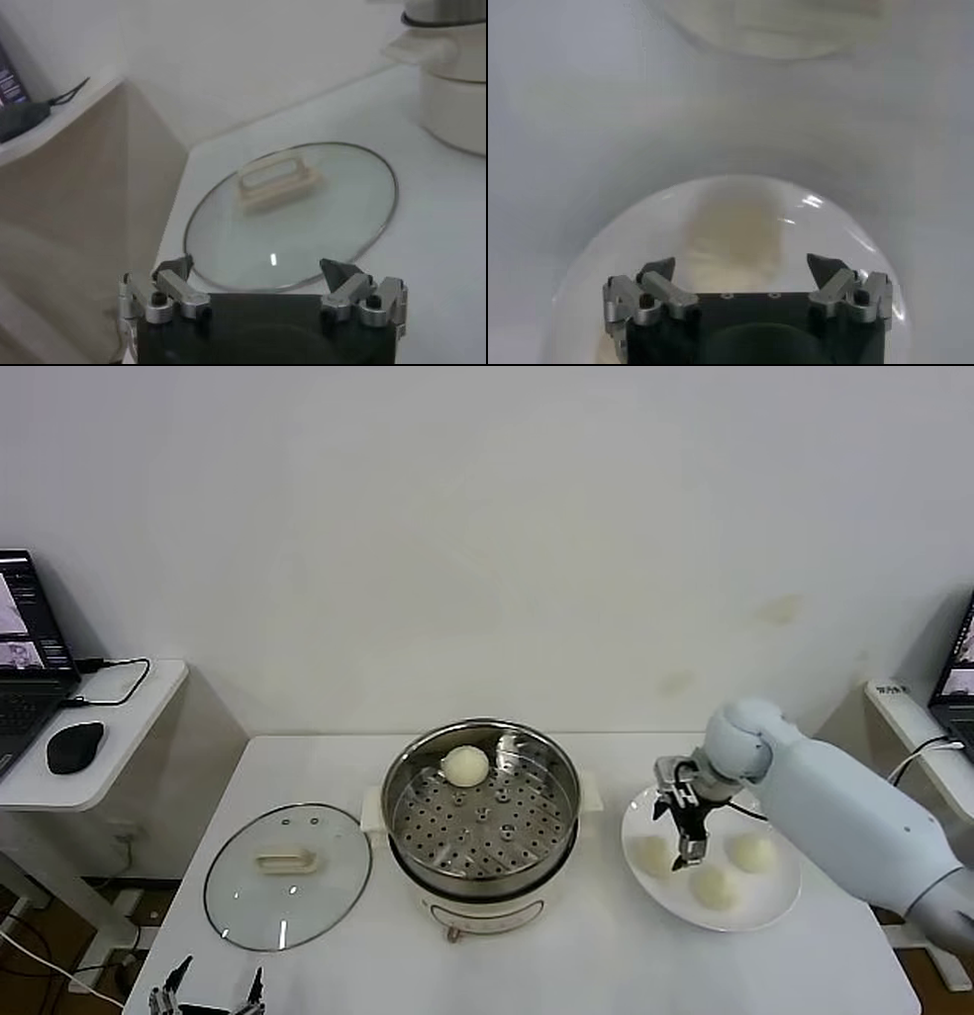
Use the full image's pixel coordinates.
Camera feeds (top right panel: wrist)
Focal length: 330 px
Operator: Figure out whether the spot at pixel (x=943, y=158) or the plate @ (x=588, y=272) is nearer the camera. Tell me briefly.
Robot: The plate @ (x=588, y=272) is in front.
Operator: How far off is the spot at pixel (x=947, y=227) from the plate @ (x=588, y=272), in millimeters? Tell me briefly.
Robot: About 334 mm, straight-line.
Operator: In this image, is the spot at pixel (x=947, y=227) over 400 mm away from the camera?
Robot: no
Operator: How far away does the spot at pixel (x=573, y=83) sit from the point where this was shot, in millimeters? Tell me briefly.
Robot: That's 284 mm.
